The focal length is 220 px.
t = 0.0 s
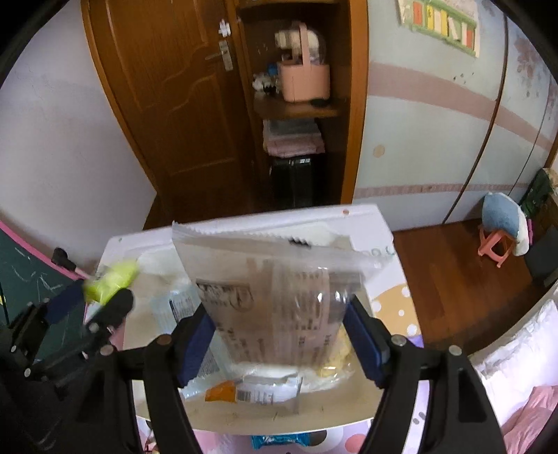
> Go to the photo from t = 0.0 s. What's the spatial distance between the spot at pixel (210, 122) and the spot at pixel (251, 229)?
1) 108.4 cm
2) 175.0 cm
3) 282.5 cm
1
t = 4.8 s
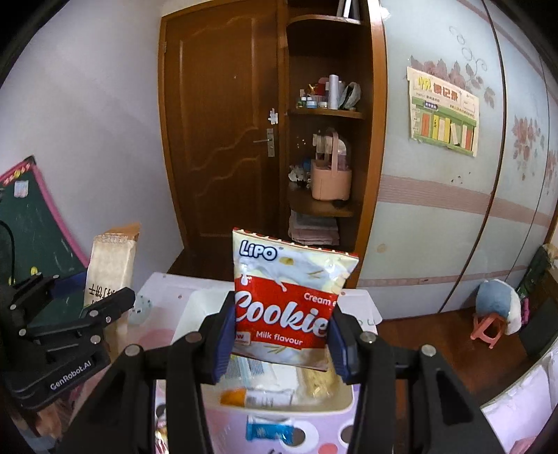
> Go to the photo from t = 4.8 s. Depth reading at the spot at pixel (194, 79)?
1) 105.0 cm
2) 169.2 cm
1
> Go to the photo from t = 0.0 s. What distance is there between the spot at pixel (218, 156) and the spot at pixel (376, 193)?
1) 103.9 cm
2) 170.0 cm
1
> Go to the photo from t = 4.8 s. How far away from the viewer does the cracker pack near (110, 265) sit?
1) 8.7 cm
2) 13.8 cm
2
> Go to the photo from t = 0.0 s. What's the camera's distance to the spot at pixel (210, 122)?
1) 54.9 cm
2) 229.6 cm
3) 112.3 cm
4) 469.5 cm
3
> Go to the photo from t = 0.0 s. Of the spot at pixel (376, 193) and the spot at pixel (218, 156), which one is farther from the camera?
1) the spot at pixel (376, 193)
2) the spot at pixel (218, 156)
2
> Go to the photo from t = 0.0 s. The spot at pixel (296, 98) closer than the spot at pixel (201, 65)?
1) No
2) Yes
2
